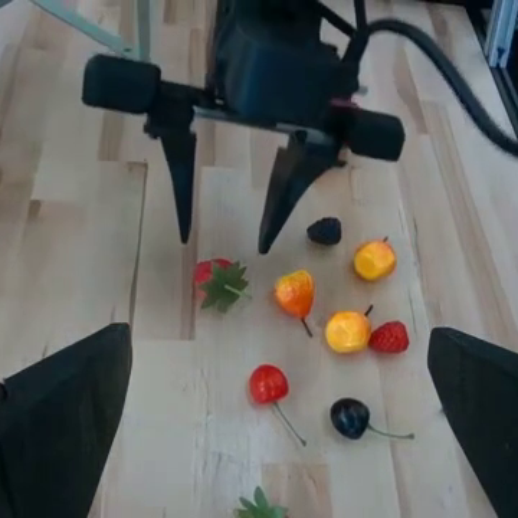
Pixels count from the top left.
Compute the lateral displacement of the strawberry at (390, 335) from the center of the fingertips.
From here, 9.5 cm right.
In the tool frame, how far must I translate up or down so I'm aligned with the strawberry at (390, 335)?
Go 10.3 cm down.
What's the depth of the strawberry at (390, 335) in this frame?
Around 32.6 cm.
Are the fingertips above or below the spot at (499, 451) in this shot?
In the shot, the fingertips are above the spot at (499, 451).
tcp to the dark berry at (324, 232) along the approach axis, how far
25.2 cm in the pointing direction.
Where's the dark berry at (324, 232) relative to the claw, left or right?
I'm going with right.
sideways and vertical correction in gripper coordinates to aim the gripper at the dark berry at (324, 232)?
Move the gripper 5.4 cm right and 4.6 cm down.
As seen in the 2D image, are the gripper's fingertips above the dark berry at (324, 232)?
No.
